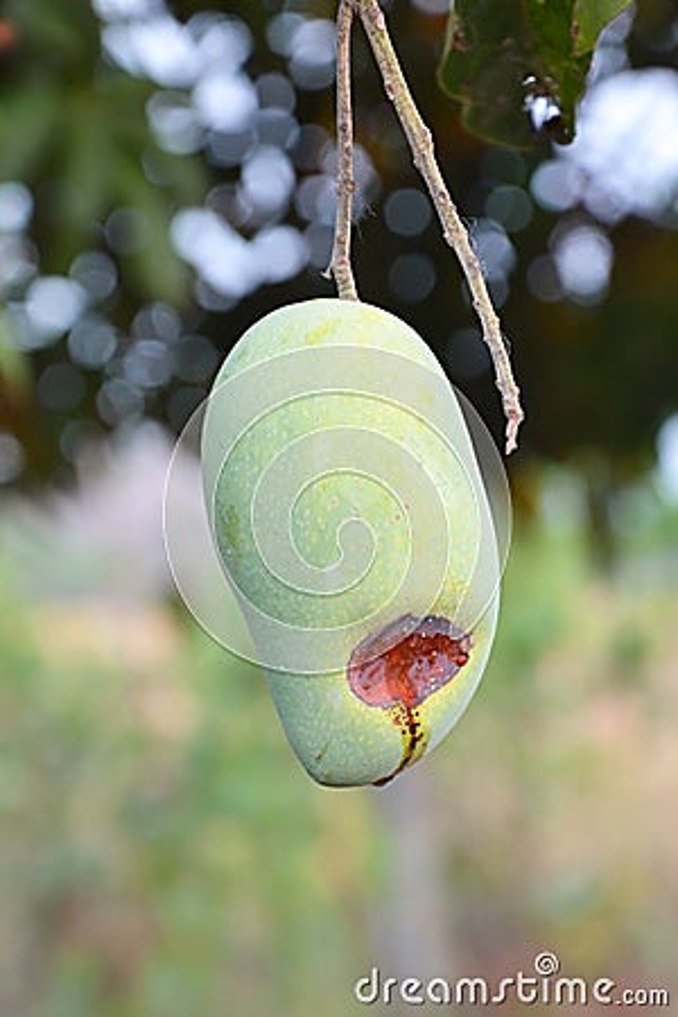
Please, the length of the green mango at pixel (x=351, y=534)? Measure in millimeters.
It measures roughly 120 mm.
For a 30 mm opening, is the green mango at pixel (x=351, y=534) narrow enough? Write 1 for yes and 0 for no.
0
